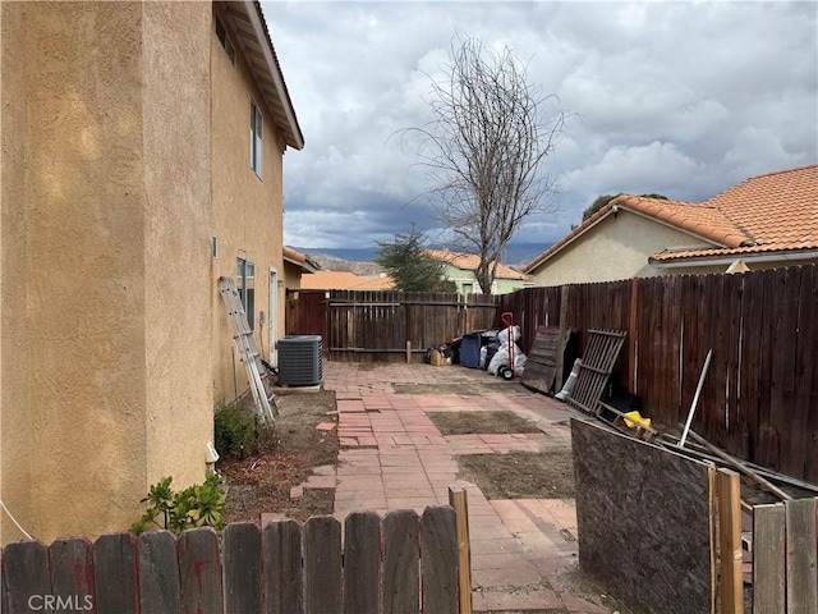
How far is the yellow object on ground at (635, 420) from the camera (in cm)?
715.6
